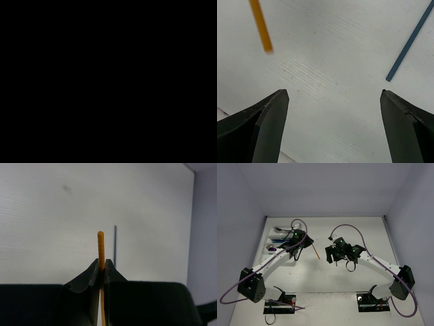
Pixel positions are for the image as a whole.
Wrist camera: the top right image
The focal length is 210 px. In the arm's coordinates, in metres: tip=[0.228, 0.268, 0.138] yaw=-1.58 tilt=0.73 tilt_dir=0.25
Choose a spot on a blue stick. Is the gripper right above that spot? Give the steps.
Blue stick: at (430, 8)
Where the gripper would land: (356, 65)
Gap right in the picture ≈ 0.086 m
Gap up in the picture ≈ 0.071 m
Picture right, in the arm's axes = (cos(yaw), sin(yaw)) = (cos(-1.58), sin(-1.58)) = (-0.009, -1.000)
Picture up, in the arm's axes = (-sin(yaw), cos(yaw)) = (1.000, -0.009)
Move = gap right · picture right + gap up · picture up = 0.086 · (-0.009, -1.000) + 0.071 · (1.000, -0.009) = (0.070, -0.087) m
New position = tip + move = (0.228, 0.268) + (0.070, -0.087) = (0.298, 0.181) m
Length of the move = √(0.070² + (-0.087)²) = 0.112 m
Lined up (within 0.02 m)? 0.112 ≥ 0.02, so no
